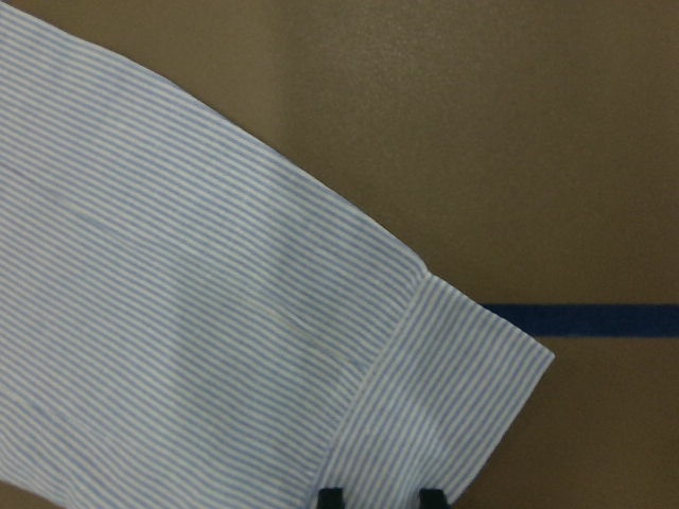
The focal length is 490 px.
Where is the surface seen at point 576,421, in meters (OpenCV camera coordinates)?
(0.070, 0.050, 0.146)

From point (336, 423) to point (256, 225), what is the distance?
6.7cm

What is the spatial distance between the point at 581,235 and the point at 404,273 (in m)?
0.054

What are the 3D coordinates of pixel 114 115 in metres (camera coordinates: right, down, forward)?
(-0.076, -0.046, 0.163)

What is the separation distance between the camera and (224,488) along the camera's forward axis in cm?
15.0

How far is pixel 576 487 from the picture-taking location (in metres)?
0.146

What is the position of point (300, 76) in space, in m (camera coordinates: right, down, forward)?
(-0.013, -0.056, 0.157)

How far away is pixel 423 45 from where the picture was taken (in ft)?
0.503

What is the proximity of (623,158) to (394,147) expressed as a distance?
0.068m

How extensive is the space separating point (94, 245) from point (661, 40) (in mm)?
189

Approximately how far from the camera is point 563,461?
14.7 cm

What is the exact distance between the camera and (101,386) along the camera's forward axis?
159 mm

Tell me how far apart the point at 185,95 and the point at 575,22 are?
0.408 feet

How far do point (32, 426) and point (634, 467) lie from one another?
18.8cm

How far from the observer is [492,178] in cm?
15.0

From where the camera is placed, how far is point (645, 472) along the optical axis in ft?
0.473

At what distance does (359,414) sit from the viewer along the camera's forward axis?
15.0cm

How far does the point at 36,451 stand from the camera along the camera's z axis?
15.8 cm
